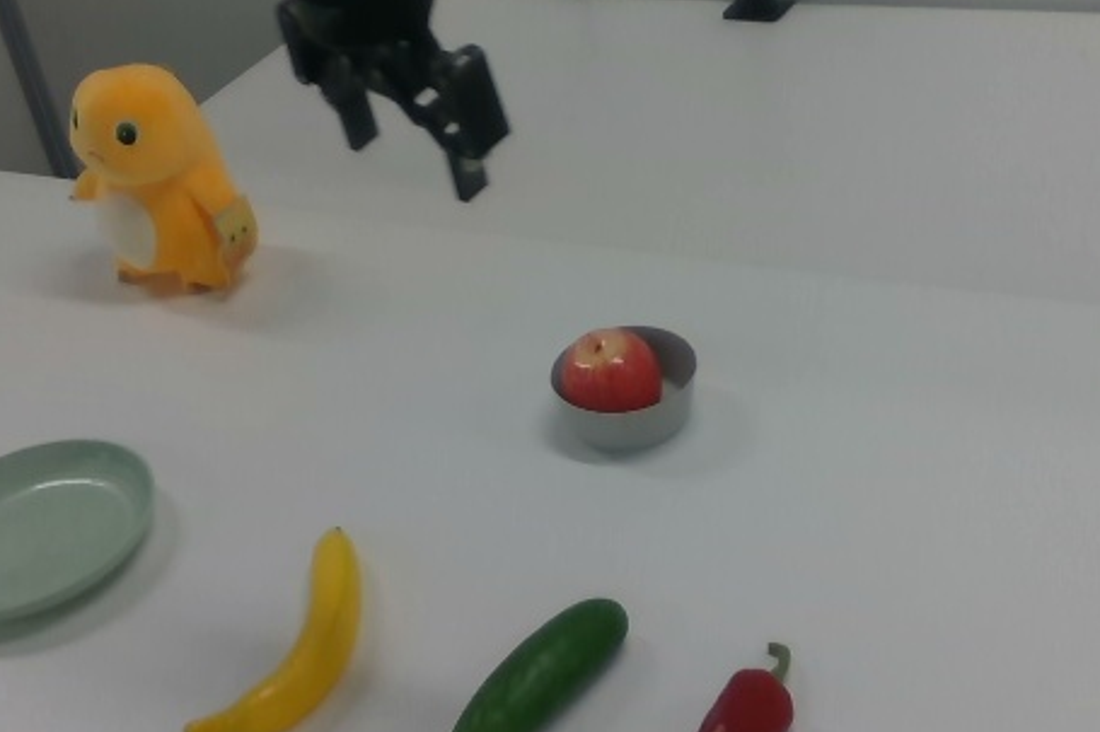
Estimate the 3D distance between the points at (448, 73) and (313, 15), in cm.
7.6
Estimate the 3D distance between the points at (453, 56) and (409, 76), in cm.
3.1
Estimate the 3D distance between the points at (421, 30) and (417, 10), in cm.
1.2
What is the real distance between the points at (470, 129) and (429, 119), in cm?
3.0
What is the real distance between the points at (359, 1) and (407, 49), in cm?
4.2
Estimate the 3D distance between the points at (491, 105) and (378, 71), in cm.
6.4
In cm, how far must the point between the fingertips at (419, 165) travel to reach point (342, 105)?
5.8
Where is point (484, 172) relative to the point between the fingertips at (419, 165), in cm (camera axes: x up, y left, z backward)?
-0.8, -4.1, 4.1
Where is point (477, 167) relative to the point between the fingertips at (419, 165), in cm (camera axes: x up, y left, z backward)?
-0.6, -3.7, 4.8
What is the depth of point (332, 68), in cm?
83.0
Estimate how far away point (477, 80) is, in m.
0.780
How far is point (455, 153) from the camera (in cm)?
81.4
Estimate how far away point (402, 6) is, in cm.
76.2
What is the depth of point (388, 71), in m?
0.797
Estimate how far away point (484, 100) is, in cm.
78.8
